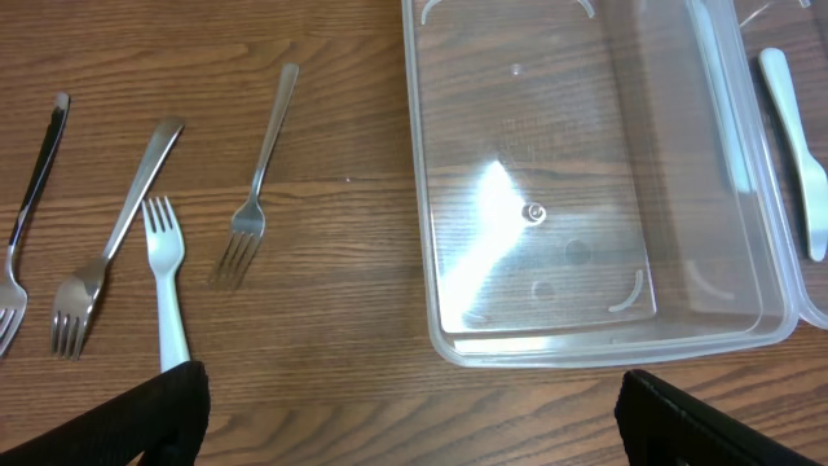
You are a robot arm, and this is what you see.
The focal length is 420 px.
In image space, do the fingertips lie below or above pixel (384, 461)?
above
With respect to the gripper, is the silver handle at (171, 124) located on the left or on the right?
left
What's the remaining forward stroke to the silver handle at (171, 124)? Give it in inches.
10 inches
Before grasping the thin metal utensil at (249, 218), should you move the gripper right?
no
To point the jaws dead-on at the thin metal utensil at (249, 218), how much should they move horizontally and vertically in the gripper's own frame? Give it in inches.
left 5 inches, down 2 inches
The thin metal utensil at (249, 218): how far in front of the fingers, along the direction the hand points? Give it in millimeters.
210 millimeters
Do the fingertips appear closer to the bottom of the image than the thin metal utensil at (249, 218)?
yes
